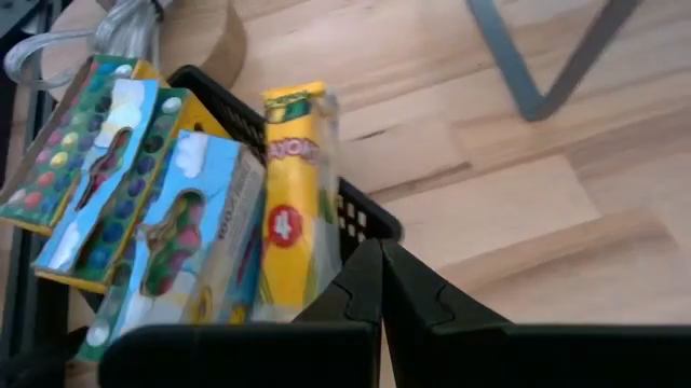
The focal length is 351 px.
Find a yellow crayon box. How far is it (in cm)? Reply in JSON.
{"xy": [294, 194], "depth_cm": 12.4}
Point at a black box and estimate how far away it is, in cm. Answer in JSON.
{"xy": [362, 210], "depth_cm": 15.0}
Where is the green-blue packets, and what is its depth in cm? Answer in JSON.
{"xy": [129, 182], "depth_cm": 11.1}
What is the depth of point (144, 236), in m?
0.10
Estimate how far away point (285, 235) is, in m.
0.12
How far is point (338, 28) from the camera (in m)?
0.26
